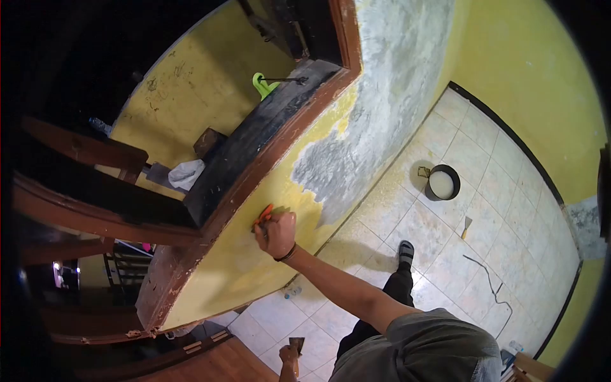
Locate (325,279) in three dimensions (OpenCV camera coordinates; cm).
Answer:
(2.7, 18.8, 39.6)

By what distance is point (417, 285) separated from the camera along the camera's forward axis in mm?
1109

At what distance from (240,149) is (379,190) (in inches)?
46.92

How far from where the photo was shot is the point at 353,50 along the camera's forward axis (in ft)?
0.884

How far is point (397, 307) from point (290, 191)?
1.076 feet

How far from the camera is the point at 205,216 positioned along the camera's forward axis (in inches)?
11.56

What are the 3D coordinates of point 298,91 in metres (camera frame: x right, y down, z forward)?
(-0.026, -0.175, 0.306)

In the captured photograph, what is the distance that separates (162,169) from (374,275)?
1913mm

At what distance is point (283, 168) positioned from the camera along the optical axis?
1.182ft

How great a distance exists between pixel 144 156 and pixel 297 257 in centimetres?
160.6

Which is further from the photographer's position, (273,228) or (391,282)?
(391,282)

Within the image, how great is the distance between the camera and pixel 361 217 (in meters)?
1.334

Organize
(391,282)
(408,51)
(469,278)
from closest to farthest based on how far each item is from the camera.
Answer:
(408,51)
(391,282)
(469,278)

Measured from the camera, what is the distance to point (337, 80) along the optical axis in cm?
30.9

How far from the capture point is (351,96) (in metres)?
0.368

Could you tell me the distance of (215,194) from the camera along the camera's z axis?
0.978 ft

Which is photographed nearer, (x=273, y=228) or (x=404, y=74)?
(x=273, y=228)

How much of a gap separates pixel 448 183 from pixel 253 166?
1.164m

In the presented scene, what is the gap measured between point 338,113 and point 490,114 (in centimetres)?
192.7

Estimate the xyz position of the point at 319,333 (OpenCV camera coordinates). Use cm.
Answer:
(4.2, 103.4, 116.3)

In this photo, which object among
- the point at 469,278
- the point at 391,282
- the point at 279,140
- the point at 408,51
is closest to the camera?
the point at 279,140

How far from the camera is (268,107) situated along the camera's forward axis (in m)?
0.319

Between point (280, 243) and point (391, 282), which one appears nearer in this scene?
point (280, 243)
